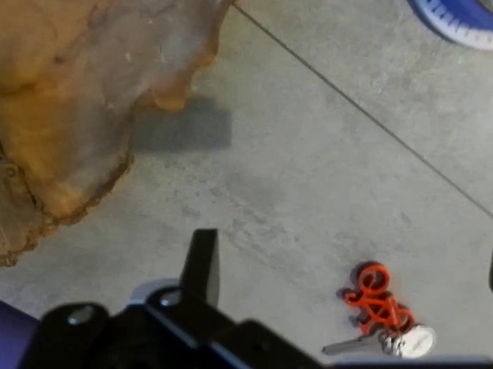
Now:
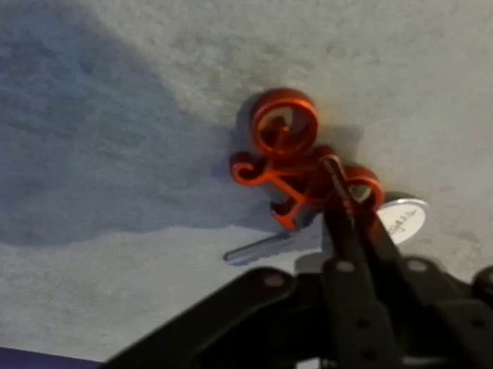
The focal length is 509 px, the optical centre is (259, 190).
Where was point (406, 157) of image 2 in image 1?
[425, 304]
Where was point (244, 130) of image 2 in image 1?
[353, 277]
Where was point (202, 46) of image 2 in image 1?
[346, 238]
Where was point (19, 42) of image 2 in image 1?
[275, 225]
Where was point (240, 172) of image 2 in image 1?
[349, 297]
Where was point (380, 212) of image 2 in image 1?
[411, 332]
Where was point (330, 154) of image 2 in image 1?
[391, 296]
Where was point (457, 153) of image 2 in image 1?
[450, 307]
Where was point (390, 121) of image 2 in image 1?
[420, 284]
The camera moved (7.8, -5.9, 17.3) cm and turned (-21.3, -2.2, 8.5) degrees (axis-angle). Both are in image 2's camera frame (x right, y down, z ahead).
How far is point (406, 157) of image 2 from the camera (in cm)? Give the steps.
Same point in image 1: (425, 304)
Lens distortion: small
Without the rotation = (425, 304) rotated by (21.3, 2.2, -8.5) degrees = (447, 86)
Parallax in y = 86 - 157 = -71 px
Pixels from centre = 86 - 190 = -104 px
Depth = (focal length * move down - pixels from centre * move ahead) / parallax = (509 * (-5.9) - (-104) * 17.3) / (-71) = (-3003.1 - (-1799.2)) / (-71) = -1203.9 / (-71) = 17.0 cm
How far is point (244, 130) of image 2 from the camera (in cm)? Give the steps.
Same point in image 1: (353, 277)
Lens distortion: small
Without the rotation = (353, 277) rotated by (21.3, 2.2, -8.5) degrees = (372, 69)
Parallax in x = 372 - 244 = 128 px
Pixels from centre = 372 - 259 = 113 px
Depth = (focal length * move right - pixels from centre * move ahead) / parallax = (509 * 7.8 - 113 * 17.3) / 128 = (3970.2 - 1954.9) / 128 = 2015.3 / 128 = 15.7 cm
